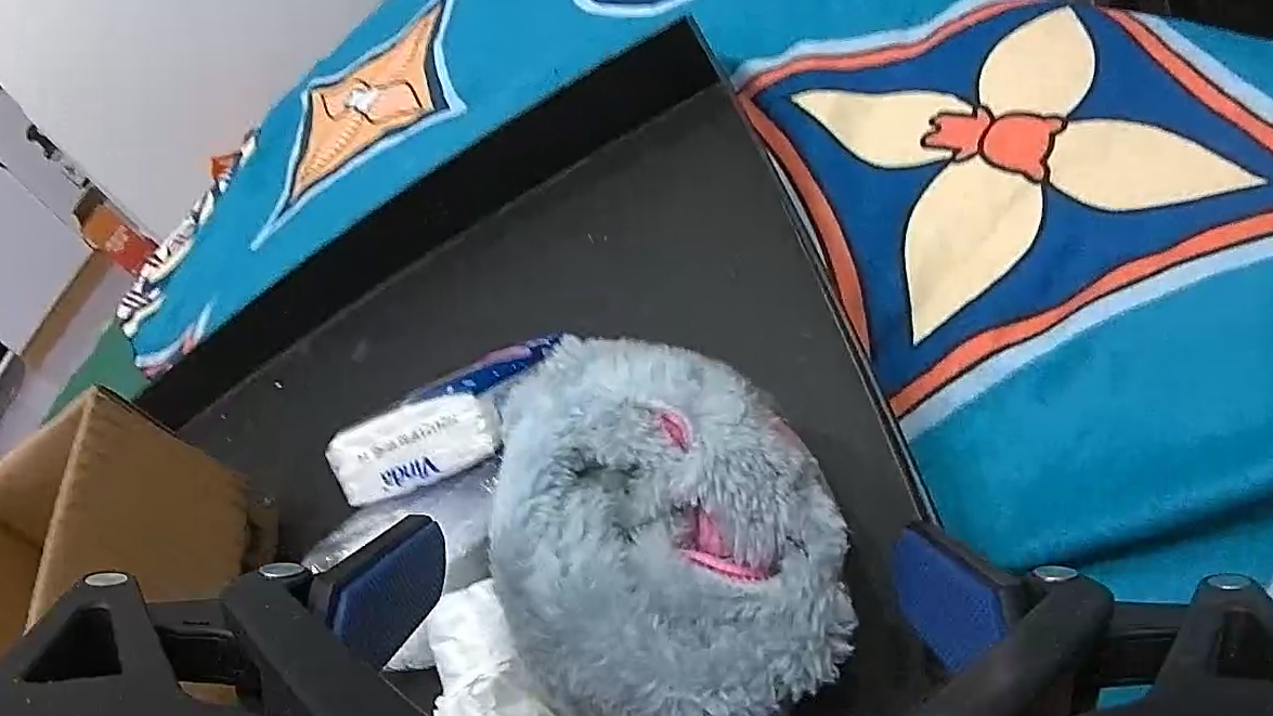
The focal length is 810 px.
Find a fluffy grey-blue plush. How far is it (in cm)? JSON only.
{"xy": [670, 535], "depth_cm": 13.6}
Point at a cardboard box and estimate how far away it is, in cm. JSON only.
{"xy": [98, 491], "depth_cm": 20.0}
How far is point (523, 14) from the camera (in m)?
0.429
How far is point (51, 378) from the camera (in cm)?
192.8
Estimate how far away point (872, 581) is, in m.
0.166
